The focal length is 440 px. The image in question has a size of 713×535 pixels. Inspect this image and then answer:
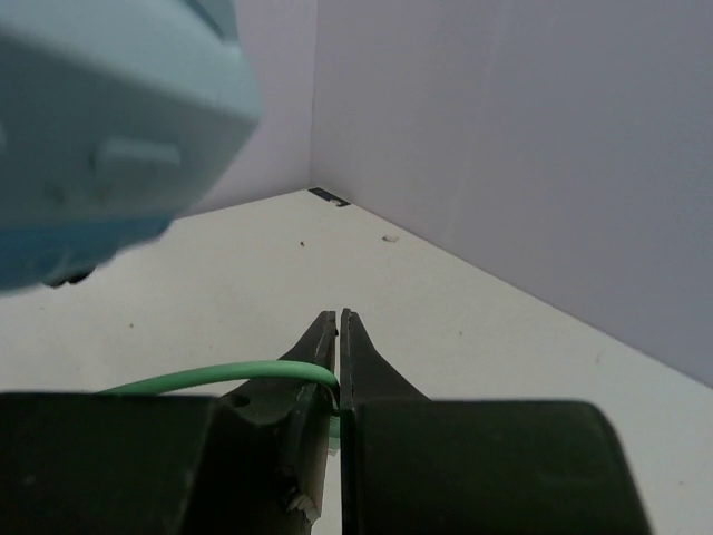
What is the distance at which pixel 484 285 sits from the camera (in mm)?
678

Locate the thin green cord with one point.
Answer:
(223, 375)

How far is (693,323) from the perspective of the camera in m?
0.52

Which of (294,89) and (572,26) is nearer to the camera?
(572,26)

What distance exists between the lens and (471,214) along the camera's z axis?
709 mm

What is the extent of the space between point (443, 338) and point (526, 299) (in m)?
0.18

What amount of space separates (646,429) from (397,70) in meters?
0.62

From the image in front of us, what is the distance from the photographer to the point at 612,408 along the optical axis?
480 mm

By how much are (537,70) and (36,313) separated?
704 mm

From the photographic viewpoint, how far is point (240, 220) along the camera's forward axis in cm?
79.5

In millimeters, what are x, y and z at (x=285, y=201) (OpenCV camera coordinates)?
(-145, -148, 890)

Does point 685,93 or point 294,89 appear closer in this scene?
point 685,93

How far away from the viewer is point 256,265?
26.27 inches

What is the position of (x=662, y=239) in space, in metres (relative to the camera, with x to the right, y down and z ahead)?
(0.370, -0.042, 0.523)

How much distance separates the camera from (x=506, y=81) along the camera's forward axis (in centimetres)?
60.5

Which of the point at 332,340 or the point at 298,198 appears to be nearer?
the point at 332,340

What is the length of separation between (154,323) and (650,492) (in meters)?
0.55

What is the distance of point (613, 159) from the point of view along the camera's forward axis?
536 mm
